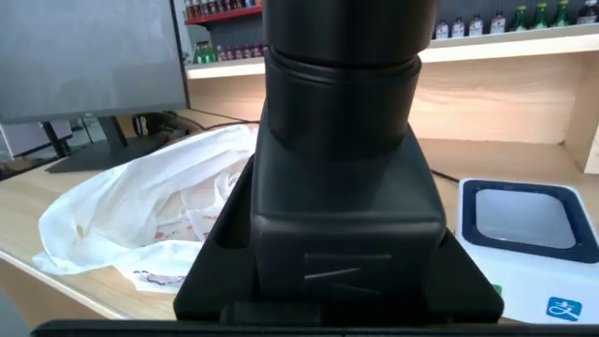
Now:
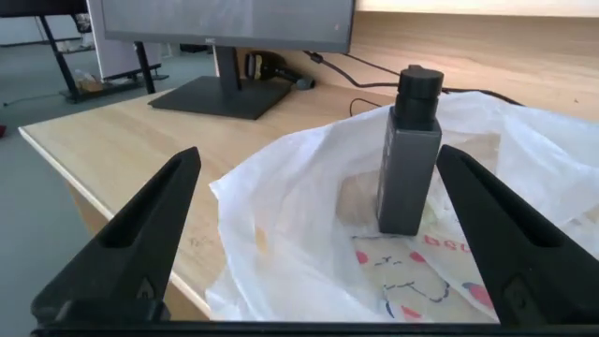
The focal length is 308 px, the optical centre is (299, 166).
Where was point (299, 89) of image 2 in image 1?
[177, 137]
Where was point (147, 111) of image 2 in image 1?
[45, 177]
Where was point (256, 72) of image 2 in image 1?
[144, 130]
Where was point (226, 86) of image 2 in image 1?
[112, 145]
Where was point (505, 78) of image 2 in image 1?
hidden
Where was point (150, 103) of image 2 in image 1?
[47, 170]
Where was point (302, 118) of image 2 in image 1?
hidden
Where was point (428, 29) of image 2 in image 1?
[244, 82]
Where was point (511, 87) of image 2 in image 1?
hidden
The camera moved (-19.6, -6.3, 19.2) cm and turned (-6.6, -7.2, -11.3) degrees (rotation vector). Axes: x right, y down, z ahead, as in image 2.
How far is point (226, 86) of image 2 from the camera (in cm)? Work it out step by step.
In image 1: (112, 145)
Lens distortion: small
With the camera's turn undone = (112, 145) rotated by (6.6, 7.2, 11.3) degrees = (169, 80)
Disparity in x = 169 - 226 = -57 px
Pixels from centre = 169 - 299 = -130 px
Depth = (focal length * move right - pixels from centre * move ahead) / disparity = (308 * (-19.6) - (-130) * 19.2) / (-57) = (-6036.8 - (-2496)) / (-57) = -3540.8 / (-57) = 62.1 cm
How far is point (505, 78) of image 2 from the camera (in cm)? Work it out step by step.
In image 1: hidden, so can't triangulate
Depth by eye ~ 45.3 cm
